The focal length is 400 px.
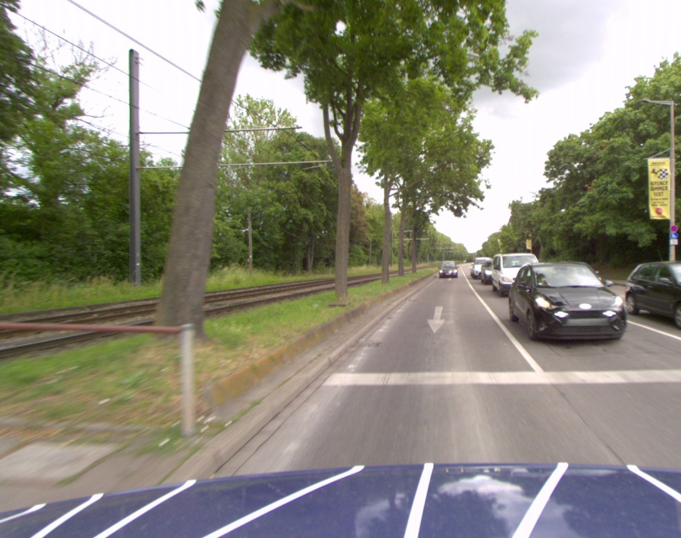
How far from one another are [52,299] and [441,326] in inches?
539

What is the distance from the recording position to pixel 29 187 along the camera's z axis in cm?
2251

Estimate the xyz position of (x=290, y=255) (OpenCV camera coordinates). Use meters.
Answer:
(-4.22, -1.34, 40.80)

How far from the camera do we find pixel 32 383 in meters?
5.44

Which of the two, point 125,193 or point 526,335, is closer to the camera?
point 526,335

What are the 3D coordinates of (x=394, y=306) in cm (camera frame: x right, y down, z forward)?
(194, 128, 1326)

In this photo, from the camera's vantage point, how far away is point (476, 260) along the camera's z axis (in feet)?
109

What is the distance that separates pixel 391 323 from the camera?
1061 centimetres

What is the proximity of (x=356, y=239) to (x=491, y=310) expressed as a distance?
43.8m

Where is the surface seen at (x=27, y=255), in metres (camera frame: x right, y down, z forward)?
(-11.81, -0.54, 18.88)

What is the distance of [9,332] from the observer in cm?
1249

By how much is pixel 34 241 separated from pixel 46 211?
72.3 inches

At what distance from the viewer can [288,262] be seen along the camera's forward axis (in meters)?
39.7

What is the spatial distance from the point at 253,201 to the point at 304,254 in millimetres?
9801

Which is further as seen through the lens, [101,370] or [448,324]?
[448,324]

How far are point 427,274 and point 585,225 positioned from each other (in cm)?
1375

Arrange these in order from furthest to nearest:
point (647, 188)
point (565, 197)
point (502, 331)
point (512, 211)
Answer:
1. point (512, 211)
2. point (565, 197)
3. point (647, 188)
4. point (502, 331)

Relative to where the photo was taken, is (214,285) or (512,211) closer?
(214,285)

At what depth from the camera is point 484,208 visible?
2896 cm

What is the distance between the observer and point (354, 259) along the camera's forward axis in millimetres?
57336

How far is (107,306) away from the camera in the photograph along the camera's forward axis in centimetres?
1627

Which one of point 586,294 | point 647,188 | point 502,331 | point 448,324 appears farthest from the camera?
point 647,188

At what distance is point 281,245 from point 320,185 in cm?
723
